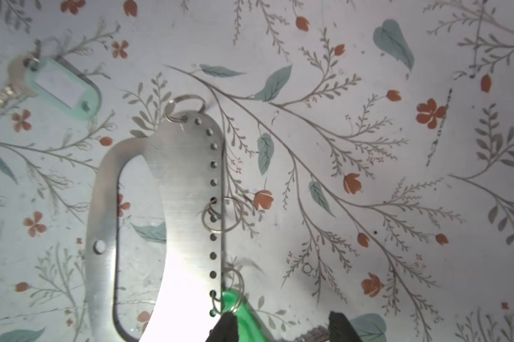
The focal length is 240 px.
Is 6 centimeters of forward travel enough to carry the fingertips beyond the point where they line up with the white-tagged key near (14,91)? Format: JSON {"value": false}
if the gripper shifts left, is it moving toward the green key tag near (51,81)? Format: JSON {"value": true}
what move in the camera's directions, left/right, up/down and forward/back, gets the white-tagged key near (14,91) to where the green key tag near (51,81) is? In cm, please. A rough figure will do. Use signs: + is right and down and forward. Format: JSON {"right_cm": 3, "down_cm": 0, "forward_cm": 0}
